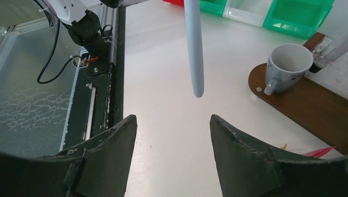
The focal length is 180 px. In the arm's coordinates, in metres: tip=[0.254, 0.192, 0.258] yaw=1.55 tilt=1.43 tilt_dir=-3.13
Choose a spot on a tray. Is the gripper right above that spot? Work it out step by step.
Tray: at (312, 111)
Spot straight below the gripper: (201, 167)
Error right in the picture ~ 0.228 m
Error up in the picture ~ 0.093 m
Picture right, in the arm's axes = (cos(yaw), sin(yaw)) = (cos(1.55), sin(1.55)) = (0.021, 1.000)
Picture up, in the arm's axes = (-sin(yaw), cos(yaw)) = (-1.000, 0.021)
Move = error right * picture right + error up * picture up = 0.228 * (0.021, 1.000) + 0.093 * (-1.000, 0.021) = (-0.088, 0.230) m
Goal = tip + move = (0.254, 0.192) + (-0.088, 0.230) = (0.166, 0.422) m
Distance to move = sqrt((-0.088)**2 + 0.230**2) = 0.246 m
Lined up (within 0.02 m)? 0.246 >= 0.02, so no
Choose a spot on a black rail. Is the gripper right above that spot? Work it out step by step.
Black rail: at (92, 103)
Spot straight below the gripper: (201, 167)
Error right in the picture ~ -0.290 m
Error up in the picture ~ 0.180 m
Picture right, in the arm's axes = (cos(yaw), sin(yaw)) = (cos(1.55), sin(1.55)) = (0.021, 1.000)
Picture up, in the arm's axes = (-sin(yaw), cos(yaw)) = (-1.000, 0.021)
Move = error right * picture right + error up * picture up = -0.290 * (0.021, 1.000) + 0.180 * (-1.000, 0.021) = (-0.186, -0.286) m
Goal = tip + move = (0.254, 0.192) + (-0.186, -0.286) = (0.068, -0.094) m
Distance to move = sqrt((-0.186)**2 + (-0.286)**2) = 0.341 m
Lined up (within 0.02 m)? 0.341 >= 0.02, so no
